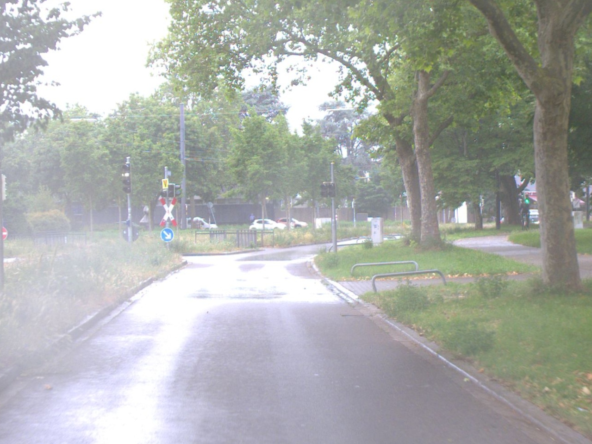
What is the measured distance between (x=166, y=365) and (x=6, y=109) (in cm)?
553

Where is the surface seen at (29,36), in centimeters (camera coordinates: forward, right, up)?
(2039, -343, 238)

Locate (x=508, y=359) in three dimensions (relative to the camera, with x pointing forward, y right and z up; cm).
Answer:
(1584, 211, -136)

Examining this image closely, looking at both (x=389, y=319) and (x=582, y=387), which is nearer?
(x=582, y=387)

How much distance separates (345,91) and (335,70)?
124 centimetres

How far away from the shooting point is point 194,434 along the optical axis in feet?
36.1

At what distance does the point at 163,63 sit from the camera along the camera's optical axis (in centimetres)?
5312

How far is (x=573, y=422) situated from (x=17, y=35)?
34.6ft

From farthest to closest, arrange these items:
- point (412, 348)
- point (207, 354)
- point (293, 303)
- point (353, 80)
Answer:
point (353, 80)
point (293, 303)
point (412, 348)
point (207, 354)

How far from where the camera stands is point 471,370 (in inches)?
624

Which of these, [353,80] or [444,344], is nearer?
[444,344]

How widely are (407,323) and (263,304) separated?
5.62 m

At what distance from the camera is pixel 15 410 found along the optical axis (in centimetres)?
1221

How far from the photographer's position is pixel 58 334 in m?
17.5

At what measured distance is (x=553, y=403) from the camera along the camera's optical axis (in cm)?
1239

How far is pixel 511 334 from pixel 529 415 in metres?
6.69

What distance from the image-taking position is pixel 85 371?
50.4ft

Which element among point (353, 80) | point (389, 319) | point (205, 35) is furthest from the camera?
point (353, 80)

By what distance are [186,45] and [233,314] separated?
28150 mm

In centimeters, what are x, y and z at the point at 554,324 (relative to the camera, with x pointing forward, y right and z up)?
(1918, 311, -122)

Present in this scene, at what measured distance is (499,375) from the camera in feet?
48.9

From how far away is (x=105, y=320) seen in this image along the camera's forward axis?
74.1 feet
